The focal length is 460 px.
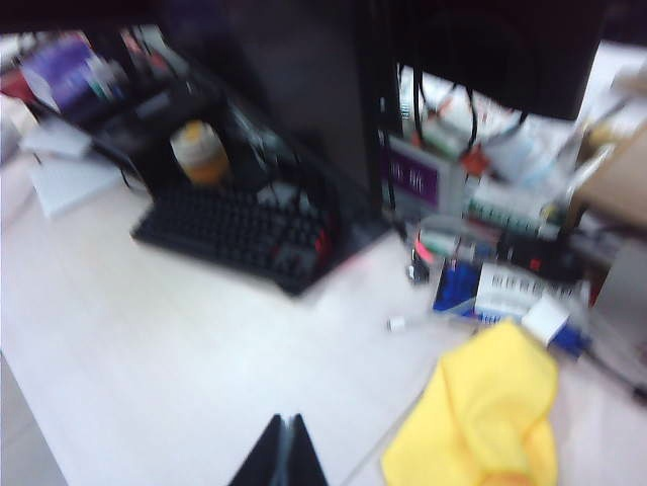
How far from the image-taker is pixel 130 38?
3.581ft

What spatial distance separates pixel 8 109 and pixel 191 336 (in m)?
1.009

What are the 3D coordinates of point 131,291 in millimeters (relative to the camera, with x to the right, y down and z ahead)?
(-329, 82, 769)

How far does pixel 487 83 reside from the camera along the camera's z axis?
59.4cm

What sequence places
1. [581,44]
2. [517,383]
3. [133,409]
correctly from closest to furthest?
[581,44] → [517,383] → [133,409]

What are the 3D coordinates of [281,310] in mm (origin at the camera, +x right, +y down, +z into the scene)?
(-73, 104, 697)

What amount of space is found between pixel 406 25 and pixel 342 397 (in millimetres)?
501

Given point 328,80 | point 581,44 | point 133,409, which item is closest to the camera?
point 328,80

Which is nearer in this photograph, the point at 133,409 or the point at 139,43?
the point at 133,409

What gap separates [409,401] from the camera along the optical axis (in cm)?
57.7

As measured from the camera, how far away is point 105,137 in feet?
2.877

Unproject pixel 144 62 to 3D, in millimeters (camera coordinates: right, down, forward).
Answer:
(-415, -401, 1036)

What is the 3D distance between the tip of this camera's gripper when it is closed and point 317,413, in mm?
521

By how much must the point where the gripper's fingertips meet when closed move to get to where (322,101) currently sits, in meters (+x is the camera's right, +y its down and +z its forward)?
(0.003, -0.162, 0.315)

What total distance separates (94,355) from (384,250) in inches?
18.60

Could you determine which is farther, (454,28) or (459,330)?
(459,330)

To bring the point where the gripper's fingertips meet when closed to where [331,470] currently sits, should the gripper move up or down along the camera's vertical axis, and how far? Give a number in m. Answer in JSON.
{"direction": "down", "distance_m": 0.229}

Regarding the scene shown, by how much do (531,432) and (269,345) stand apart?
0.349m

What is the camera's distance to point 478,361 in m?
0.552

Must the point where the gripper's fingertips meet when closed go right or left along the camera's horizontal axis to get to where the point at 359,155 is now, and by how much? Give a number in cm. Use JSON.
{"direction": "right", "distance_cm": 3.6}

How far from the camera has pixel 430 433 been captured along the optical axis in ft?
1.734

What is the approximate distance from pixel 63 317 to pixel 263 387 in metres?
0.379

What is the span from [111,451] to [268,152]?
21.77 inches

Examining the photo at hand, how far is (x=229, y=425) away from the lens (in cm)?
59.2

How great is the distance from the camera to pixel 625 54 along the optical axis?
96.5 centimetres

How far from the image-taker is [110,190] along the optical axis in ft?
3.144

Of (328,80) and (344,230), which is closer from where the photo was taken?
(328,80)
